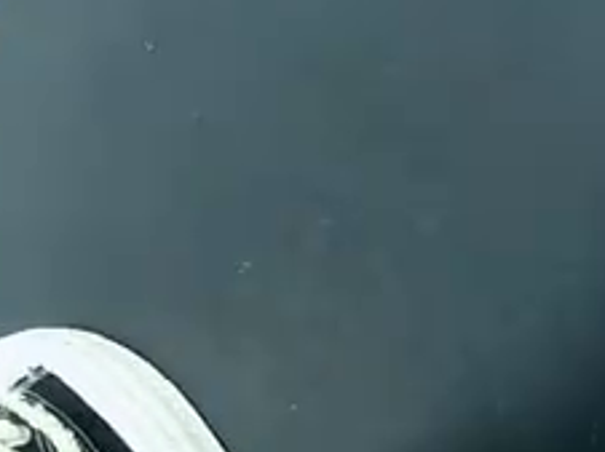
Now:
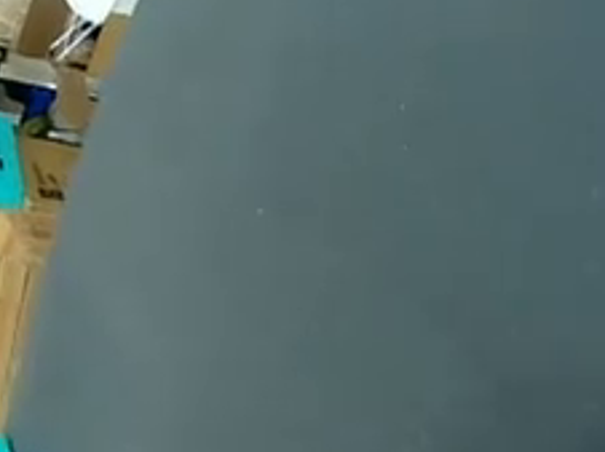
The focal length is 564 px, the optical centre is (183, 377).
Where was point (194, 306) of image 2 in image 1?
[65, 159]
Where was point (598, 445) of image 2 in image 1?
[509, 194]
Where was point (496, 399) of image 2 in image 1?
[387, 168]
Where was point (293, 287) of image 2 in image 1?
[166, 111]
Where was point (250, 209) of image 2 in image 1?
[128, 53]
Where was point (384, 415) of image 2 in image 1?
[262, 212]
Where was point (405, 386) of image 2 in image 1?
[285, 175]
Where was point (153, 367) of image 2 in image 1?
[22, 234]
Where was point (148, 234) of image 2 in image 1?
[25, 105]
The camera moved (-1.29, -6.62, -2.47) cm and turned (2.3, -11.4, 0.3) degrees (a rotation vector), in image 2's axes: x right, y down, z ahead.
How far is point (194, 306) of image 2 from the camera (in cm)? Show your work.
Same point in image 1: (65, 159)
Lens distortion: too large to triangulate
Depth by eye ≈ 32.2 cm
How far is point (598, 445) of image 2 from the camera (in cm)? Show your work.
Same point in image 1: (509, 194)
Lens distortion: too large to triangulate
Depth by eye ≈ 13.6 cm
